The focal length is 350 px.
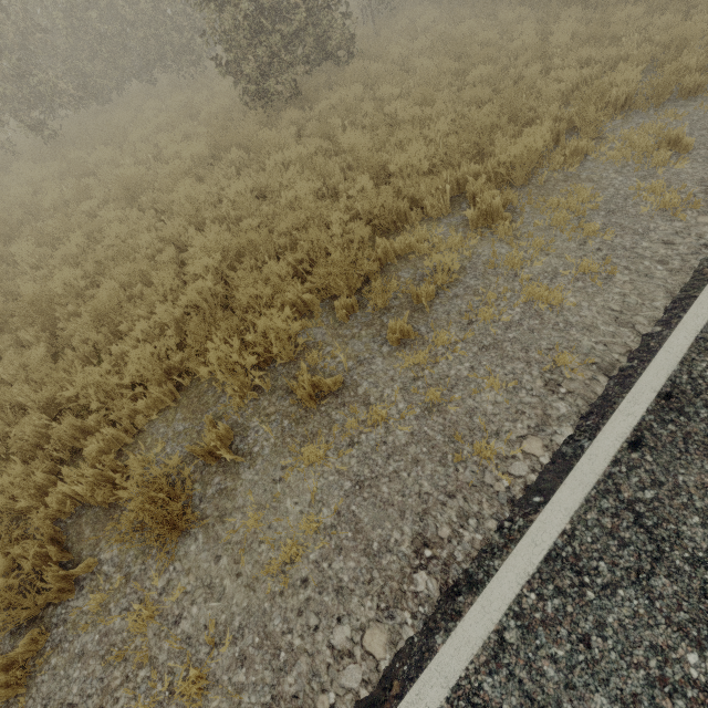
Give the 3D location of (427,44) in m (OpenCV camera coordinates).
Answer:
(2.33, -9.81, 11.23)

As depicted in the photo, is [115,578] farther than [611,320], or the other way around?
[611,320]

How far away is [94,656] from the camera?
284cm

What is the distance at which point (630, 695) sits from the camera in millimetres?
2006

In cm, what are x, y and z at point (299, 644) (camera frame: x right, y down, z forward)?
(-41, 215, 262)

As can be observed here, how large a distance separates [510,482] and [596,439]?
0.81m

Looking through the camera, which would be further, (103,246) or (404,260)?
(103,246)

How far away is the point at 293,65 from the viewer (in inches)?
392

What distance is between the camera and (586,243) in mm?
4605

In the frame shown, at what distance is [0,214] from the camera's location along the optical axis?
28.3 feet

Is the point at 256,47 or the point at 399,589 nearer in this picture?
the point at 399,589

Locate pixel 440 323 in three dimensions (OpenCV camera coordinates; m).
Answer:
(1.05, -0.37, 4.27)

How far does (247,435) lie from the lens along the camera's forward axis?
3.85m

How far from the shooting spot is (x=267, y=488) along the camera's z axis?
3424 mm

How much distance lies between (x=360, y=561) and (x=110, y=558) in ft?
7.82

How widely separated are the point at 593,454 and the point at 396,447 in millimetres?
1629

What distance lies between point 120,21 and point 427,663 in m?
20.5

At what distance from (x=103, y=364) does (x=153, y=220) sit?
475 cm

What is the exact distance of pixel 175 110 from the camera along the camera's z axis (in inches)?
505

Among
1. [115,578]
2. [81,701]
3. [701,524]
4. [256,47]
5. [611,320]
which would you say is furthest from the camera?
[256,47]

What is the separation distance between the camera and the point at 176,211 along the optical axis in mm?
7672

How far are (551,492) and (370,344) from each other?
2.36 metres

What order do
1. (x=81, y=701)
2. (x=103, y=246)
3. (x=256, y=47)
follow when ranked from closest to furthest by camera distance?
(x=81, y=701)
(x=103, y=246)
(x=256, y=47)
